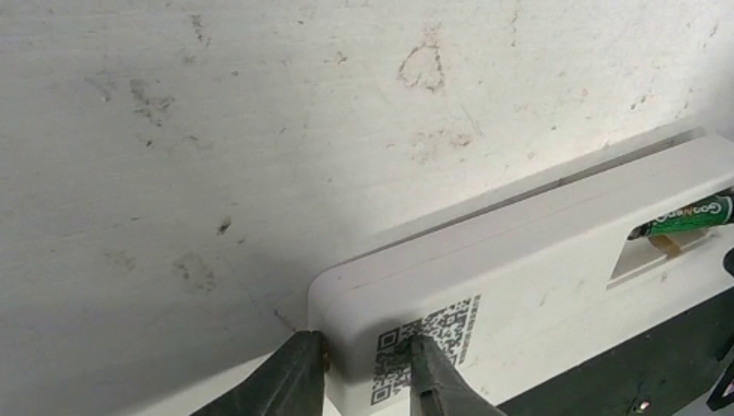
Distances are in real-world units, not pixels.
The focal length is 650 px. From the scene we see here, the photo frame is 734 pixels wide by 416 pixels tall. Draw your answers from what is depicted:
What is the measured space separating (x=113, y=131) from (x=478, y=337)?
0.099 m

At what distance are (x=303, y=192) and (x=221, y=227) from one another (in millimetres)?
18

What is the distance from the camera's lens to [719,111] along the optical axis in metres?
0.214

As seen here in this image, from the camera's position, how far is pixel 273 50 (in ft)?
0.357

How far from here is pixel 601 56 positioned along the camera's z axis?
0.524ft

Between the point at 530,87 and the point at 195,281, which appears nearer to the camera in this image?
the point at 195,281

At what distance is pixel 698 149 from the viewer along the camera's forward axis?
0.197 meters

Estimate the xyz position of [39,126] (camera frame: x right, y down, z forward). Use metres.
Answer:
(-0.046, -0.011, 0.094)

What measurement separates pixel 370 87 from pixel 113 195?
5.0cm

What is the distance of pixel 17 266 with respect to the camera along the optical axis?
103mm

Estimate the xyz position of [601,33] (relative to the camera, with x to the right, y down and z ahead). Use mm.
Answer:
(55, -41, 155)

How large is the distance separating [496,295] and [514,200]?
0.102 ft

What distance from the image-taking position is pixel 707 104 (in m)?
0.206

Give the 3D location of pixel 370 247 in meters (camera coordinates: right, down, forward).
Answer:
(0.001, 0.009, 0.150)

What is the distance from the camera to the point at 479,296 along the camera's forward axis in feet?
0.491

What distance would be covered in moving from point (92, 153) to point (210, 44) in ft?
0.080

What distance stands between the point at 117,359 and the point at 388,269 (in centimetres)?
5.9

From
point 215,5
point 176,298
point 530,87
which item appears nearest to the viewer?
point 215,5

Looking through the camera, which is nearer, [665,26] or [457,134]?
[457,134]

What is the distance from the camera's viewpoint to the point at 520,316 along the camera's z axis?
167mm

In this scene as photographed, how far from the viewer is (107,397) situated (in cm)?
12.9

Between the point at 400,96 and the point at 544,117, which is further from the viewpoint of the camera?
the point at 544,117

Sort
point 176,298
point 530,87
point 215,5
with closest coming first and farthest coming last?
point 215,5, point 176,298, point 530,87
